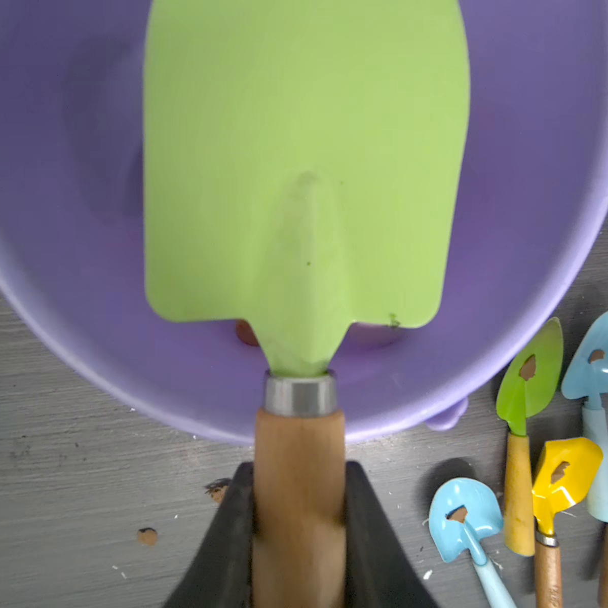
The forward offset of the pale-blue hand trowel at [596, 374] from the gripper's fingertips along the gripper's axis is 20.0 cm.
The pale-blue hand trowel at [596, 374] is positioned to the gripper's right.
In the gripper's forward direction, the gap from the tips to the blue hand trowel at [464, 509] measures 14.6 cm.
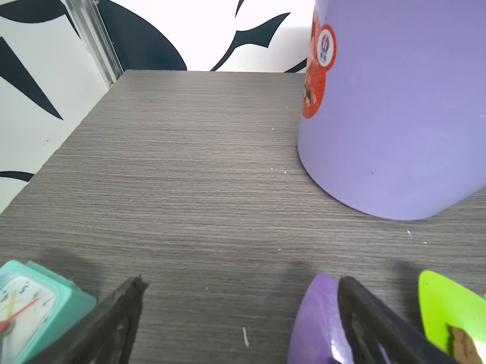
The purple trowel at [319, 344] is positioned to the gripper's right.
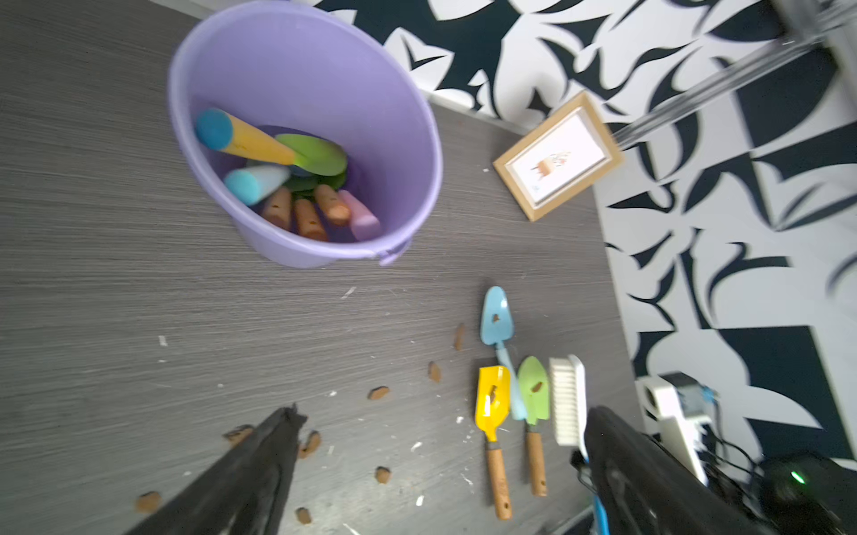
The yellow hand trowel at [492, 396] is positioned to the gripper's right.
